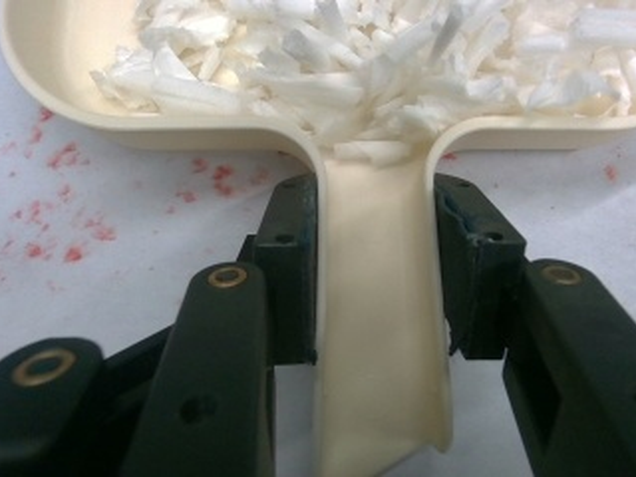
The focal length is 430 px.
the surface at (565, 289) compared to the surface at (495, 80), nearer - The surface at (565, 289)
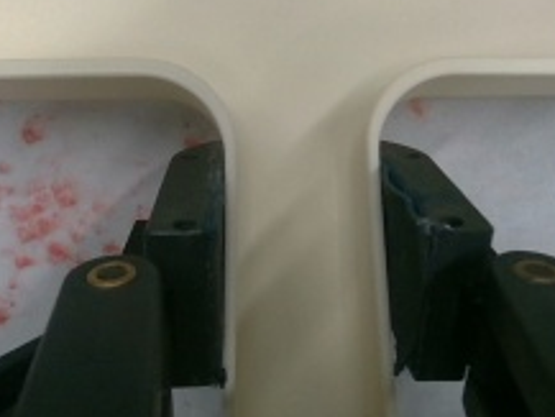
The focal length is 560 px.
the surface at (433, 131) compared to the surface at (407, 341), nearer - The surface at (407, 341)
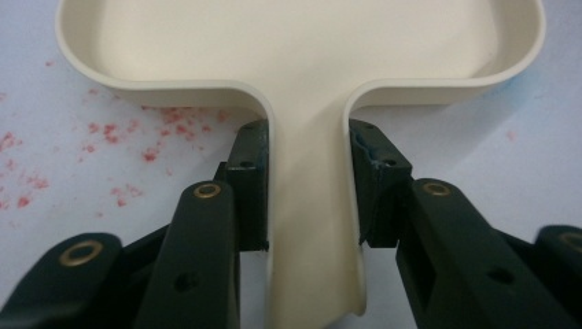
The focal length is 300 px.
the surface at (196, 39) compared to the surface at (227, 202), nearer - The surface at (227, 202)
